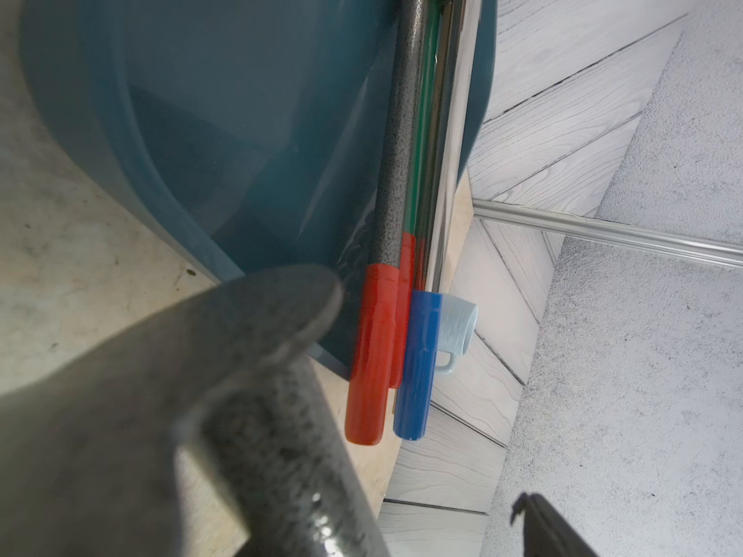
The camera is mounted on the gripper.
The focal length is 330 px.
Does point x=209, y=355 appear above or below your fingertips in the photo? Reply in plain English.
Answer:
In the photo, point x=209, y=355 is above the fingertips.
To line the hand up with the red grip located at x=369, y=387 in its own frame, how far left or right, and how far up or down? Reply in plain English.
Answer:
The alignment correction needed for the red grip located at x=369, y=387 in the gripper's frame is 2.2 cm left and 4.0 cm down.
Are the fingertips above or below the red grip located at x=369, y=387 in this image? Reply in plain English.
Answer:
The fingertips appear below the red grip located at x=369, y=387 in the image.
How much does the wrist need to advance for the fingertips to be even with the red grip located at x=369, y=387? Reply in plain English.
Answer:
Along the tool axis, the red grip located at x=369, y=387 sits beyond the tool tip by 9.8 cm.
